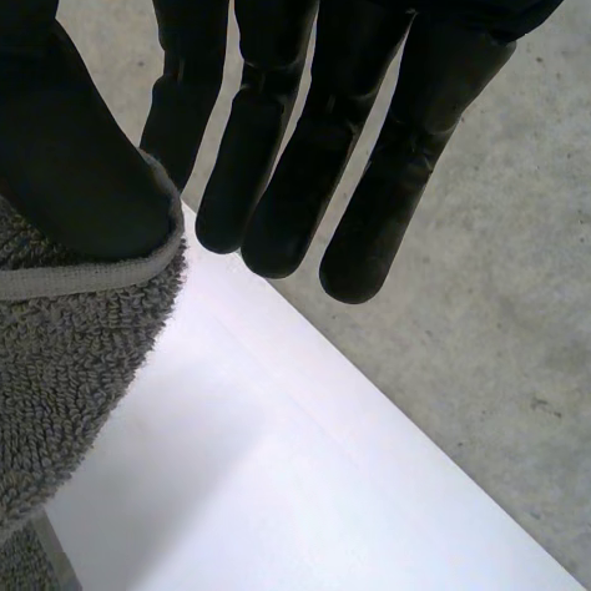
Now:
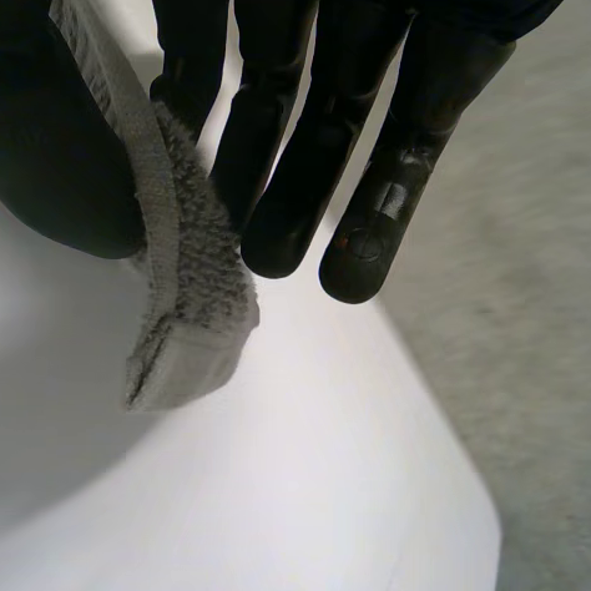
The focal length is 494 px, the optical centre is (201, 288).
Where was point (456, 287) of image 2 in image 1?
[496, 382]
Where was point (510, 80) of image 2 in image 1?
[479, 152]
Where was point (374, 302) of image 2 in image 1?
[408, 421]
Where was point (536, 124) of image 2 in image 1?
[523, 190]
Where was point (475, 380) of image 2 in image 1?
[557, 489]
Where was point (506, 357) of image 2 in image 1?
[585, 453]
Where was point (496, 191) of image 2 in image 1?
[505, 268]
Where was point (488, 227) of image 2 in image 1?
[509, 308]
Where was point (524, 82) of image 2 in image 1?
[495, 152]
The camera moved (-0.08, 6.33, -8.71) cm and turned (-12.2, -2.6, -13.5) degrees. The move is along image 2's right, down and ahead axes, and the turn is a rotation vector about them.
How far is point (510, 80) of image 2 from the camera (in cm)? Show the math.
Same point in image 1: (479, 152)
Lens distortion: small
With the camera's turn undone = (479, 152) rotated by (12.2, 2.6, 13.5) degrees = (571, 107)
Parallax in x = 571 - 510 = 61 px
Pixels from centre = 571 - 201 = 370 px
Depth = (focal length * move right - pixels from centre * move ahead) / parallax = (494 * (-0.08) - 370 * (-8.71)) / 61 = (-39.52 - (-3222.7)) / 61 = 3183.18 / 61 = 52.2 cm
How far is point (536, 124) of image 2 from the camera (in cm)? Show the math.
Same point in image 1: (523, 190)
Lens distortion: small
With the camera's turn undone = (523, 190) rotated by (12.2, 2.6, 13.5) degrees = (602, 160)
Parallax in x = 602 - 536 = 66 px
Pixels from centre = 602 - 201 = 401 px
Depth = (focal length * move right - pixels from centre * move ahead) / parallax = (494 * (-0.08) - 401 * (-8.71)) / 66 = (-39.52 - (-3492.71)) / 66 = 3453.19 / 66 = 52.3 cm
